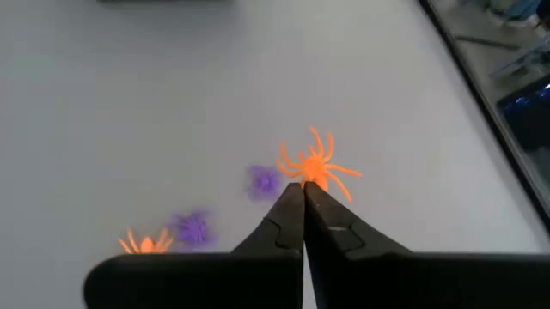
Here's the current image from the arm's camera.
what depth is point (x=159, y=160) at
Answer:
7.2 inches
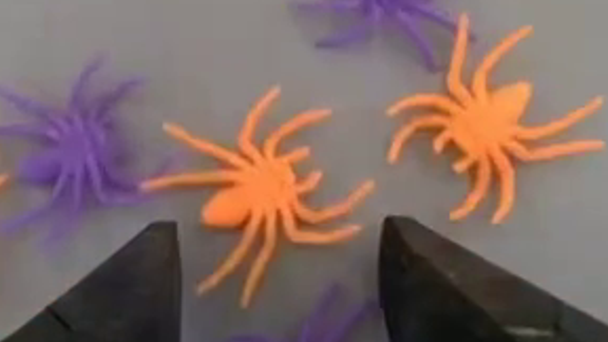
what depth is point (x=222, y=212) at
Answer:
4.5 inches
